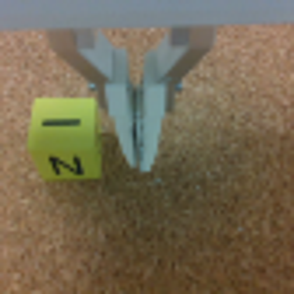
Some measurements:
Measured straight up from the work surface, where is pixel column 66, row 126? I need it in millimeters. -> approx. 38 millimetres
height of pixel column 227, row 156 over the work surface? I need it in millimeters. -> approx. 0 millimetres
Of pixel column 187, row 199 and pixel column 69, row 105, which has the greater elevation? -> pixel column 69, row 105
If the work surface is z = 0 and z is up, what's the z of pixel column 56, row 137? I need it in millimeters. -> approx. 38 millimetres
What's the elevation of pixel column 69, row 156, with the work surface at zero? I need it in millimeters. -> approx. 29 millimetres
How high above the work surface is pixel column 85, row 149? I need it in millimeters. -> approx. 36 millimetres
